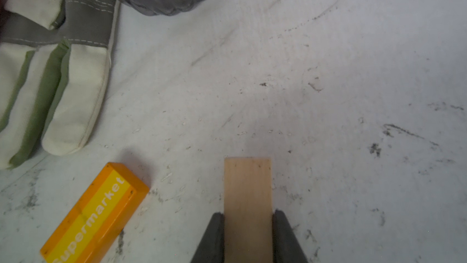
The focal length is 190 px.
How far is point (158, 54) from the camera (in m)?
0.152
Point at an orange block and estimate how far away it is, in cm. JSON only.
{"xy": [77, 245], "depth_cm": 10.8}
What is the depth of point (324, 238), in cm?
11.1
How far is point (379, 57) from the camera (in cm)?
13.8
